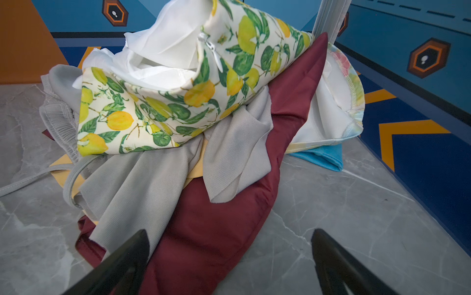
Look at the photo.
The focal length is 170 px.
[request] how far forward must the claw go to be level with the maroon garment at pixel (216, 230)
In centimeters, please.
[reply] Close to 4.3 centimeters.
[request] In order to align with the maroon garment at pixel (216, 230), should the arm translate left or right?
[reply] It's left for the maroon garment at pixel (216, 230).
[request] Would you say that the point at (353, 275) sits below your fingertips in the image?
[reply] Yes.
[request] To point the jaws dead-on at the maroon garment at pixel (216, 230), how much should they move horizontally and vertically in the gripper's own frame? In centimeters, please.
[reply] You'd move 1.1 centimeters left and 5.1 centimeters down.
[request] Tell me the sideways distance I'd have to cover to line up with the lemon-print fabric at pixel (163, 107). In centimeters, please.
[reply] 5.2 centimeters left, roughly.
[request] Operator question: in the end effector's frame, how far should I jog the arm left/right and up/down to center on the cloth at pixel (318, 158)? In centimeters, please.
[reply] It's 12.7 centimeters right and 3.5 centimeters down.
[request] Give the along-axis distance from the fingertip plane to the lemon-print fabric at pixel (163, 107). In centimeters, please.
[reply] The lemon-print fabric at pixel (163, 107): 7.0 centimeters.
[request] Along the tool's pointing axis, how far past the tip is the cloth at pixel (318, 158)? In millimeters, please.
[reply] I'd say 135 millimeters.
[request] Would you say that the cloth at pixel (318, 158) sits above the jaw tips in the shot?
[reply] Yes.
